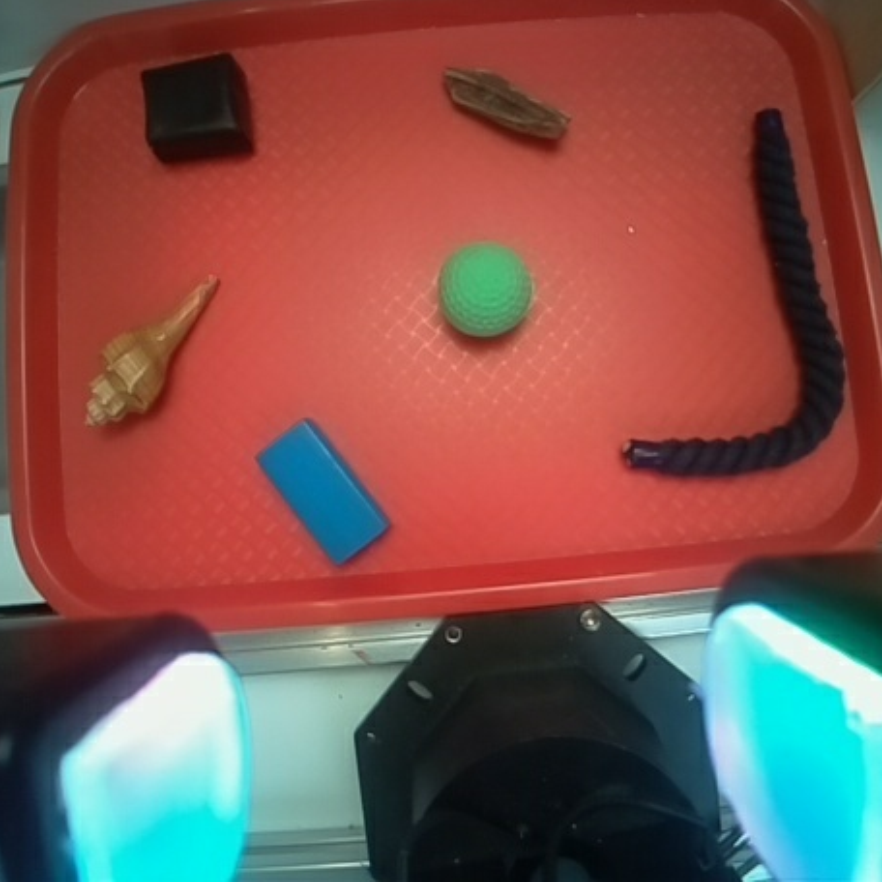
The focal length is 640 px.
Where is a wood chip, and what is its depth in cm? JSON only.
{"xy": [505, 107], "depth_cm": 30.0}
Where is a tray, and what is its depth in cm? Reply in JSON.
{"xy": [478, 581], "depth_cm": 27.7}
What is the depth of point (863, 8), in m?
0.277
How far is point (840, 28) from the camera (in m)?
0.297
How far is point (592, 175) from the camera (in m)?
0.308
